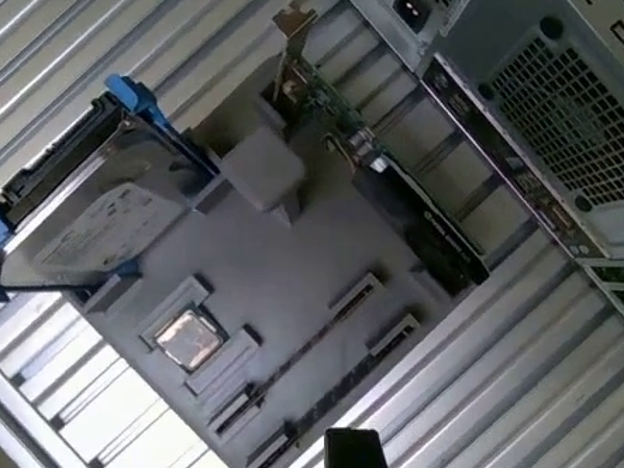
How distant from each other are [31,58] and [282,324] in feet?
0.811

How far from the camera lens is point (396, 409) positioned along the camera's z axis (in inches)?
14.59

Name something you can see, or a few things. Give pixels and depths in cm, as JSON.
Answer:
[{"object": "small square silver chip", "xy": [189, 339], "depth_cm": 36.0}, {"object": "metal bracket", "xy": [290, 31], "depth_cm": 25.7}, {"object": "flat grey plastic fixture tray", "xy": [300, 261], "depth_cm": 36.9}]

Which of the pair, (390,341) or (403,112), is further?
(403,112)

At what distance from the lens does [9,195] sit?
0.225 meters

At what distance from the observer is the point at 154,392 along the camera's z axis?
0.372 metres

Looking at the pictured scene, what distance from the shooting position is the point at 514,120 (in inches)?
12.01

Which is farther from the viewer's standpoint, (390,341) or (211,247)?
(211,247)

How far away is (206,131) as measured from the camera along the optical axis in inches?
14.74

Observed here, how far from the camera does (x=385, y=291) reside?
36.7 cm

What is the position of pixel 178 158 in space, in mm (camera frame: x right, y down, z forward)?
(-69, -39, 291)

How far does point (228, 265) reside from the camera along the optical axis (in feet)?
1.211

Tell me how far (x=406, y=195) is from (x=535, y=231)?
13.0 cm

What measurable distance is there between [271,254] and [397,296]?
89 mm

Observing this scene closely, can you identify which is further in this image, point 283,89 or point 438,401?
point 438,401

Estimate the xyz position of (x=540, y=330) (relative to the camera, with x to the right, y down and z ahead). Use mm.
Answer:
(155, 66, 373)

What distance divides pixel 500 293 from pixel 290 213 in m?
0.155

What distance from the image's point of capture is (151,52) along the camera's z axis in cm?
38.4
